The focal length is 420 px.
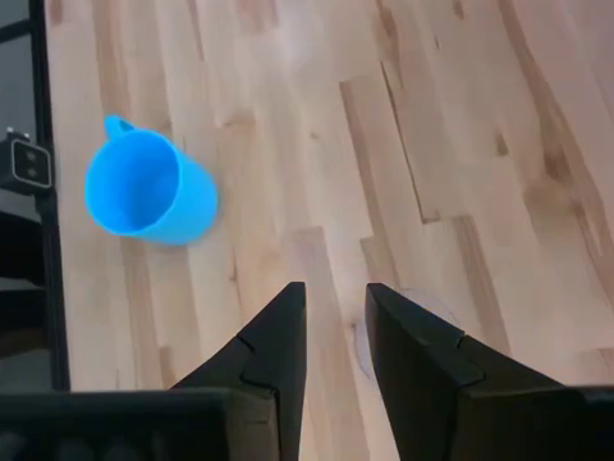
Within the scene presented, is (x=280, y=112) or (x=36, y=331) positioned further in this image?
(x=36, y=331)

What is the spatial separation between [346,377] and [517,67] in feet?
1.043

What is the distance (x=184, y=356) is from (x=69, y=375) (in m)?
0.124

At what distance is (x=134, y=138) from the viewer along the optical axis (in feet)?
1.113

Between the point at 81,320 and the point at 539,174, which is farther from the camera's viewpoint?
the point at 81,320

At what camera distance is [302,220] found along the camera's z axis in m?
0.389

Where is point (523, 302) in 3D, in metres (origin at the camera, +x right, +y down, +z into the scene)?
(0.179, 0.060, 0.343)

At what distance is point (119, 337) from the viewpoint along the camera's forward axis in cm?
40.4

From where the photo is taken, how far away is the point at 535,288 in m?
0.343

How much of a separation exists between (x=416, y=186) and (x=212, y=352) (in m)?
0.240

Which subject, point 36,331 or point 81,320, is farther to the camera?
point 36,331

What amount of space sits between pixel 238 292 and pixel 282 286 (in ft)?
0.138

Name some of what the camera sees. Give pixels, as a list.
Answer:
- clear glass (432, 306)

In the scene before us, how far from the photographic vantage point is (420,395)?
0.075 meters

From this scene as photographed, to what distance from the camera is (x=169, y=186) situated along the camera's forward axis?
414 mm

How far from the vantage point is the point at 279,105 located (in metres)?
0.413

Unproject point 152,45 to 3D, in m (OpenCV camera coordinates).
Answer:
(-0.169, -0.203, 0.453)

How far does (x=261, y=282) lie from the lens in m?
0.386
